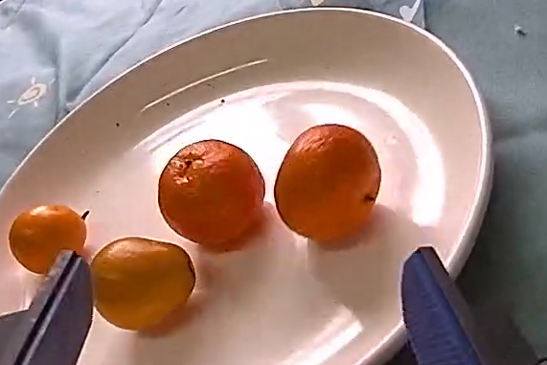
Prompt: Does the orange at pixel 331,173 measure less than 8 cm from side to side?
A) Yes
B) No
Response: A

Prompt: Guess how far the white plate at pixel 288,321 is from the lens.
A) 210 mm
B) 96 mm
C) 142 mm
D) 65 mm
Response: A

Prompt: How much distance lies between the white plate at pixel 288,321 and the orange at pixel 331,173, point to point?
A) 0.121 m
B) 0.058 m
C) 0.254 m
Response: B

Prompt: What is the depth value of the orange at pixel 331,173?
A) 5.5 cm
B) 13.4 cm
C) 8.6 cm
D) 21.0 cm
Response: D

